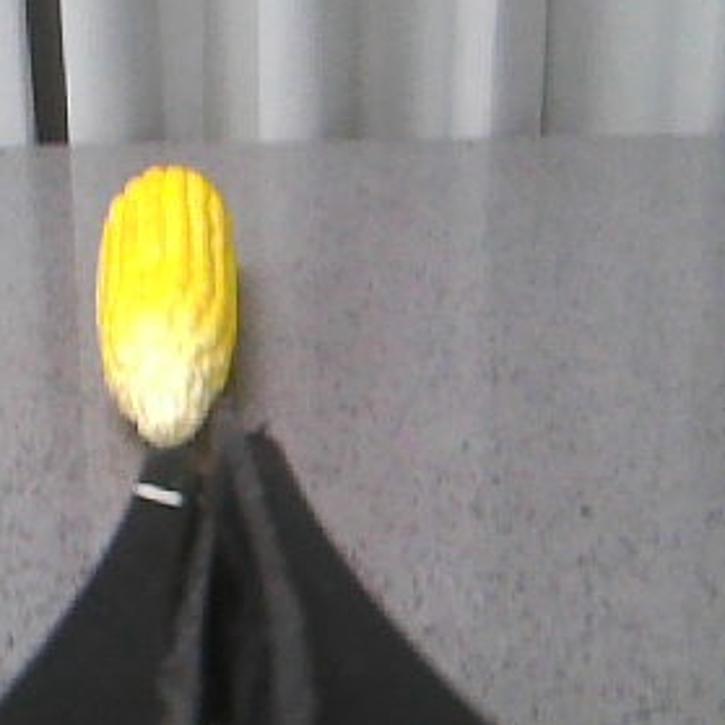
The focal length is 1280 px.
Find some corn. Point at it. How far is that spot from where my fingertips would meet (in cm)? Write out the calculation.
Where the fingertips would meet: at (227, 541), depth ≈ 11.7 cm
Corn: at (165, 245), depth ≈ 43.5 cm
Forward = object depth - fingertip depth = 43.5 - 11.7 = 31.8 cm
Right of the fingertips ≈ -1.3 cm
Down from the fingertips ≈ -1.3 cm
Straight-line distance = √(forward² + right² + down²) = √(31.8² + (-1.3)² + (-1.3)²) = 31.9 cm
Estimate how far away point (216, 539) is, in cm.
9.4
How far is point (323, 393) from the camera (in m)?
0.42
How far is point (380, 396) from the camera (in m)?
0.42
